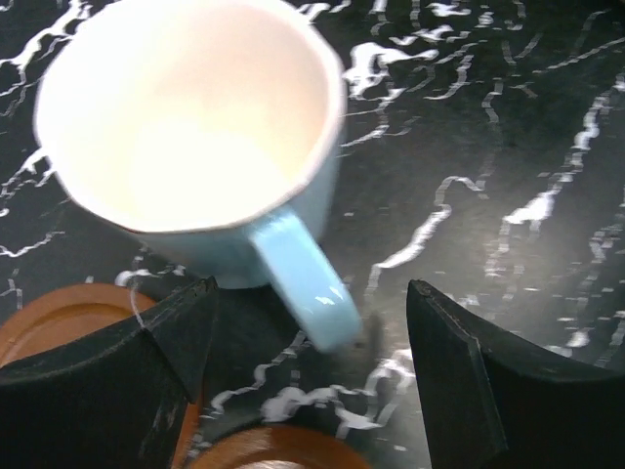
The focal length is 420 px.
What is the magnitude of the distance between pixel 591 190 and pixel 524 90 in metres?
0.068

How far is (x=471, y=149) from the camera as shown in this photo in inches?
9.13

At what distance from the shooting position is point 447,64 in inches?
9.74

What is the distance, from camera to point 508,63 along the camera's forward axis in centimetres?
24.6

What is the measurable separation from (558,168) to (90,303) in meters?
0.252

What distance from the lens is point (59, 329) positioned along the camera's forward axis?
0.206 meters

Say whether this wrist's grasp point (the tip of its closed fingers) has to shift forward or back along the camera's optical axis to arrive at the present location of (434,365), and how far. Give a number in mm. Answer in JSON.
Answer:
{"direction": "back", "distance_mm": 40}

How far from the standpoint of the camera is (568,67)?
0.243m

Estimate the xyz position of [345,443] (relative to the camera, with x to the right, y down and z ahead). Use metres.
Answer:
(0.015, 0.096, 0.194)

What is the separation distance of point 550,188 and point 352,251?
4.47 inches

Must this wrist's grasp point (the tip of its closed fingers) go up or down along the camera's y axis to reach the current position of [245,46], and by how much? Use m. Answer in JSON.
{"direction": "up", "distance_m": 0.080}

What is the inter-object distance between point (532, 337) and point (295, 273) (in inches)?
5.74

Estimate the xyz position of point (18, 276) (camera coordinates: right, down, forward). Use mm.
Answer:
(-153, 22, 225)

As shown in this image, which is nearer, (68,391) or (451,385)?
(68,391)

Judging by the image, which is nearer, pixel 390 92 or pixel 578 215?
pixel 578 215

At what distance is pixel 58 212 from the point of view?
234mm

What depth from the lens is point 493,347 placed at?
8.3 cm

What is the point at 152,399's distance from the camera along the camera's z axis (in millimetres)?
97

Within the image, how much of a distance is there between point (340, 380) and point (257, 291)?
0.196 ft

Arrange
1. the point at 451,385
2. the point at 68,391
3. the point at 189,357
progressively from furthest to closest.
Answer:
the point at 189,357
the point at 451,385
the point at 68,391

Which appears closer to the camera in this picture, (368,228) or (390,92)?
(368,228)

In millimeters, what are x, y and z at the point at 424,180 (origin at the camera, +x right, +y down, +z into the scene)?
(61, -29, 228)

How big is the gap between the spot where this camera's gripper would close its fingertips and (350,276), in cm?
7.0

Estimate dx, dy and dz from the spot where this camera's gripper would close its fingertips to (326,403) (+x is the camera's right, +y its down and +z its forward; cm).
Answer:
(0.8, 6.1, 5.0)

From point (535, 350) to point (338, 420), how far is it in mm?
136

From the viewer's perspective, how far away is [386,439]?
0.634 feet

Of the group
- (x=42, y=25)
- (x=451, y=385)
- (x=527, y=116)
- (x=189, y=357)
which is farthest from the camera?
(x=42, y=25)
